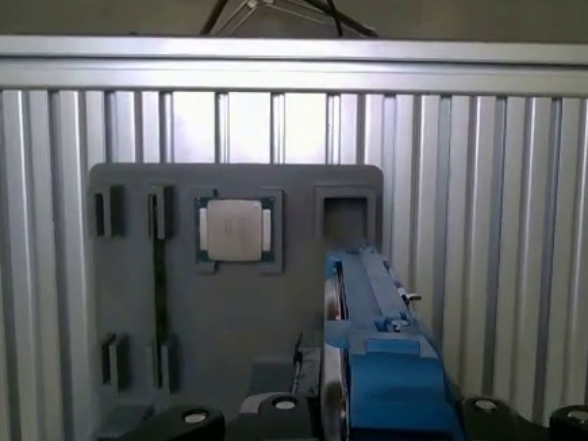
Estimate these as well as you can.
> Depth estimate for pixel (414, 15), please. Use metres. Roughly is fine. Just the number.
1.10
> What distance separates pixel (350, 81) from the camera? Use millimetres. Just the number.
367
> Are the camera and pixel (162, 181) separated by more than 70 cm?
No
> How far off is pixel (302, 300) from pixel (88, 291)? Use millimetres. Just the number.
157
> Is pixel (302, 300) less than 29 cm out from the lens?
No
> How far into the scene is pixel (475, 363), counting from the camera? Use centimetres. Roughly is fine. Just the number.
39
